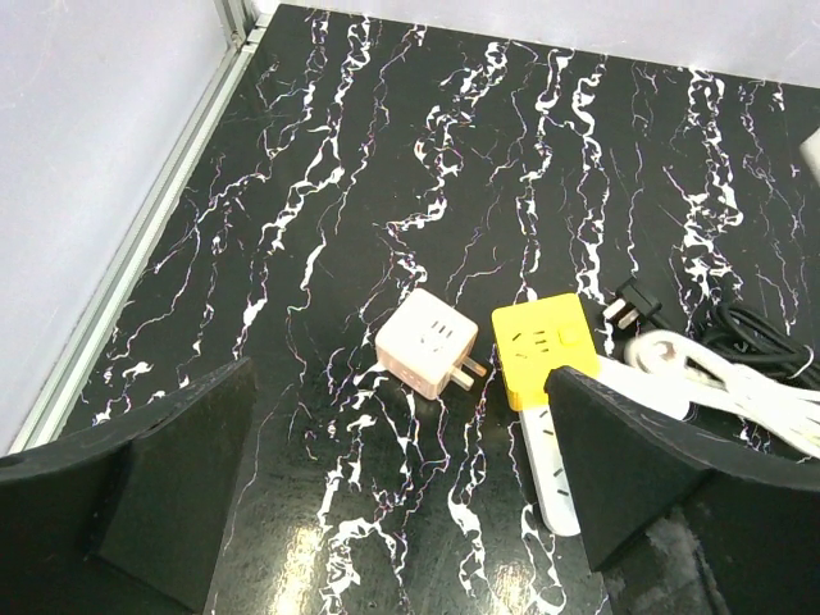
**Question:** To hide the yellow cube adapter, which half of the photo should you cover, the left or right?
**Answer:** right

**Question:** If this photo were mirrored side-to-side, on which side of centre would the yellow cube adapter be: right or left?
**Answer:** left

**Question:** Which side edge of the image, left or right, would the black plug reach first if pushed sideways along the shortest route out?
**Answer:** right

